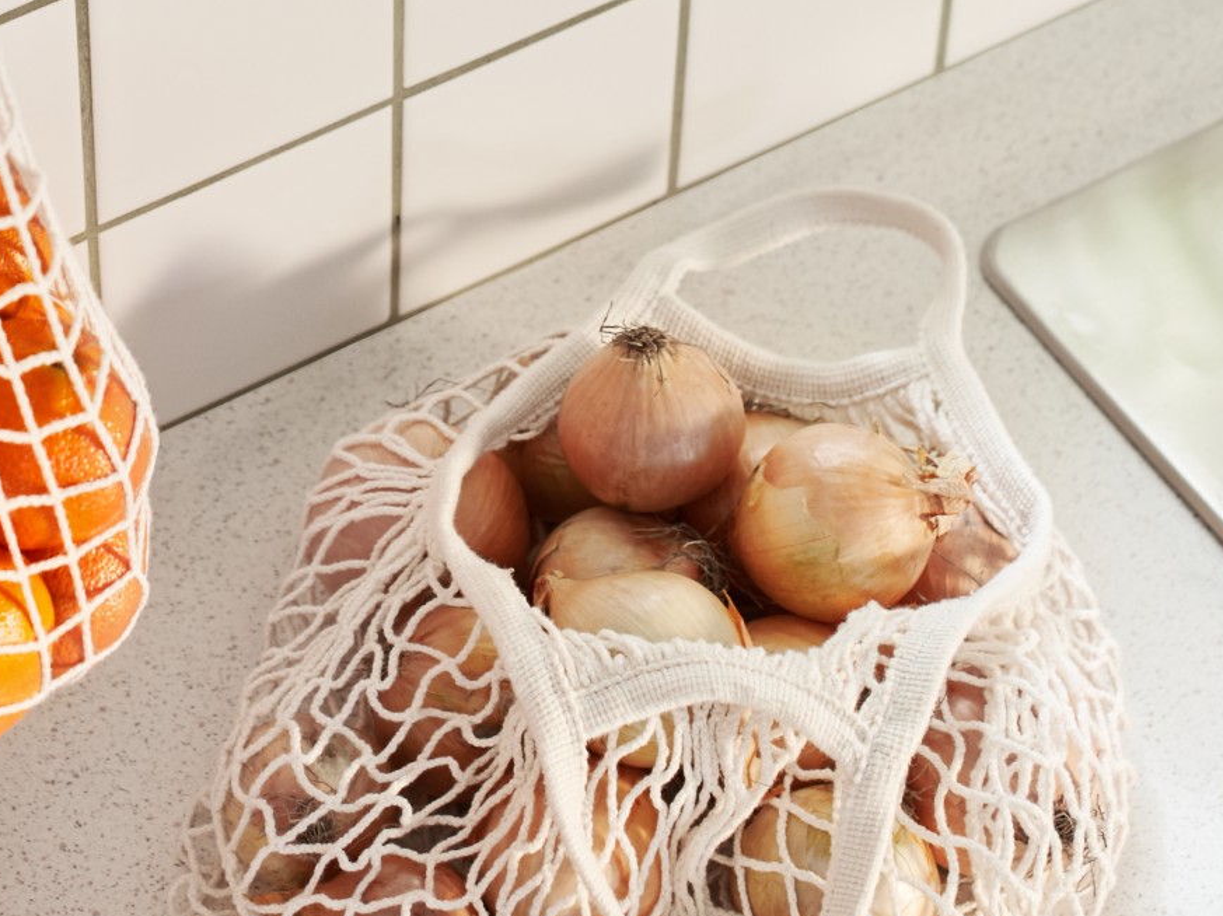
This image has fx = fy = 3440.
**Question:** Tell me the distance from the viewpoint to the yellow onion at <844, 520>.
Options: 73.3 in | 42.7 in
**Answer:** 42.7 in

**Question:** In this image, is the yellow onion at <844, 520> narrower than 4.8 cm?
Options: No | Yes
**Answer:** No

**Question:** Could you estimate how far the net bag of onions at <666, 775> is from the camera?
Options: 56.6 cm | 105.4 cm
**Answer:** 105.4 cm

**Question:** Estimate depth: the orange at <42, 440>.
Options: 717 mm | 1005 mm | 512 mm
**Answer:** 1005 mm

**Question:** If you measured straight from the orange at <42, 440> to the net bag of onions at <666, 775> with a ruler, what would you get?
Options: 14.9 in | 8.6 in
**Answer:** 8.6 in

